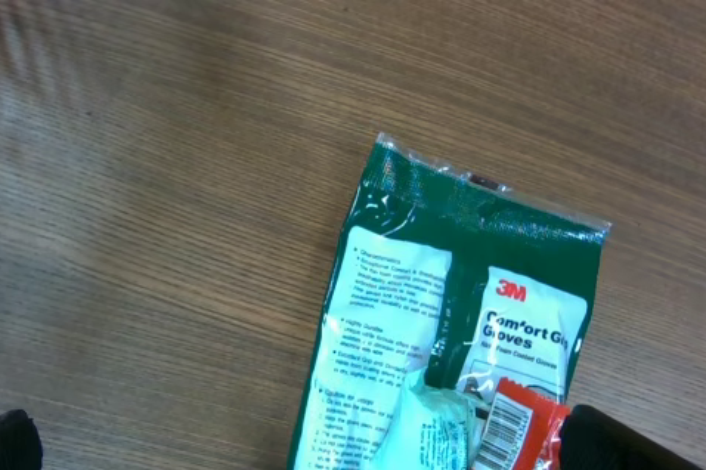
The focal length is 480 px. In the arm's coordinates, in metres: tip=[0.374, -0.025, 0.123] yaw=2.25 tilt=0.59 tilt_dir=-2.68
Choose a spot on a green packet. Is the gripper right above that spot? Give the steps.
Green packet: pixel (463, 290)
Going straight down, the gripper lands at: (267, 371)
Error right in the picture ≈ 0.092 m
Error up in the picture ≈ 0.039 m
Picture right, in the arm's axes = (cos(yaw), sin(yaw)) = (cos(2.25), sin(2.25)) = (-0.628, 0.778)
Picture up, in the arm's axes = (-sin(yaw), cos(yaw)) = (-0.778, -0.628)
Move = error right × picture right + error up × picture up = 0.092 × (-0.628, 0.778) + 0.039 × (-0.778, -0.628) = (-0.088, 0.047) m
New position = tip + move = (0.374, -0.025) + (-0.088, 0.047) = (0.286, 0.022) m
Length of the move = √((-0.088)² + 0.047²) = 0.100 m
Lined up (within 0.02 m)? 0.100 ≥ 0.02, so no
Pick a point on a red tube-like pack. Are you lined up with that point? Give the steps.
Red tube-like pack: pixel (519, 455)
Going straight down, the gripper lands at: (267, 371)
Error right in the picture ≈ 0.095 m
Error up in the picture ≈ -0.028 m
Picture right, in the arm's axes = (cos(yaw), sin(yaw)) = (cos(2.25), sin(2.25)) = (-0.628, 0.778)
Picture up, in the arm's axes = (-sin(yaw), cos(yaw)) = (-0.778, -0.628)
Move = error right × picture right + error up × picture up = 0.095 × (-0.628, 0.778) + (-0.028) × (-0.778, -0.628) = (-0.038, 0.091) m
New position = tip + move = (0.374, -0.025) + (-0.038, 0.091) = (0.336, 0.066) m
Length of the move = √((-0.038)² + 0.091²) = 0.099 m
Lined up (within 0.02 m)? 0.099 ≥ 0.02, so no
